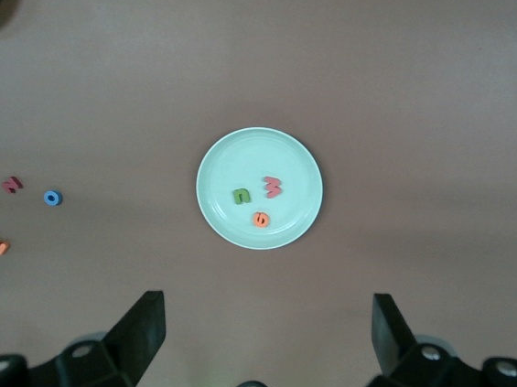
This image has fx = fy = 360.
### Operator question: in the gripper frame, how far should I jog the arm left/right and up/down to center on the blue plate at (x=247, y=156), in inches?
left: 2.4 inches / up: 1.5 inches

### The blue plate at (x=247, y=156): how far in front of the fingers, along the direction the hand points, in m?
approximately 0.406 meters

